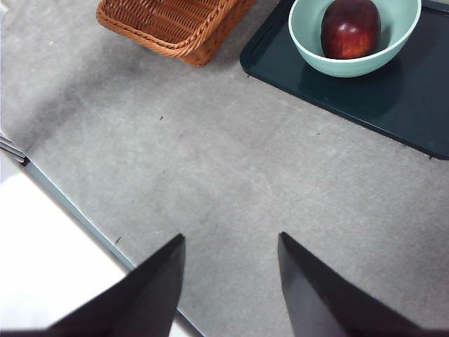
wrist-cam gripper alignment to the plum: 11 centimeters to the right / 9 centimeters up
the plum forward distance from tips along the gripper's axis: 22 centimeters
